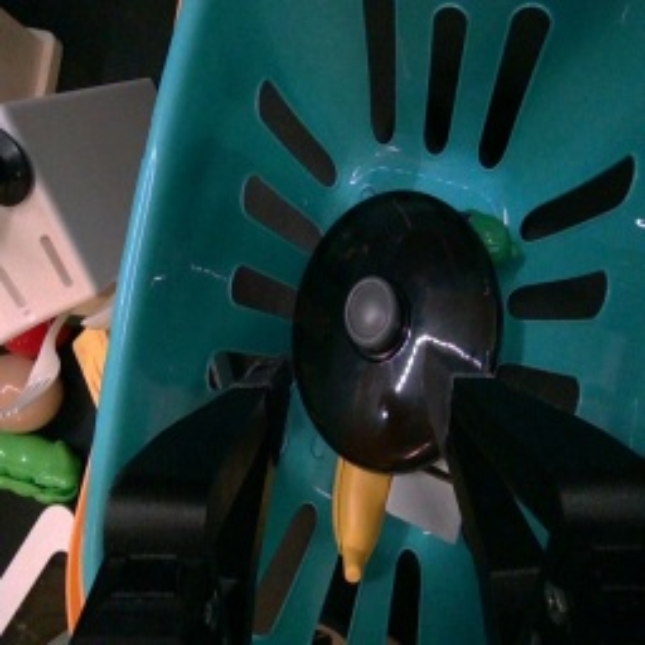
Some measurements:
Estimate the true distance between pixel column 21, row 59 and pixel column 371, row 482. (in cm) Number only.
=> 33.0
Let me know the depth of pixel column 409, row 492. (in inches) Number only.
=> 8.7
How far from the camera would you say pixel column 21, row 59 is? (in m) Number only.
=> 0.286
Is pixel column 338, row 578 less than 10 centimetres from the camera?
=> No
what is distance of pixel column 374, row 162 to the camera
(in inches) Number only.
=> 8.8
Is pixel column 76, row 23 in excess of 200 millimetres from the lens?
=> Yes
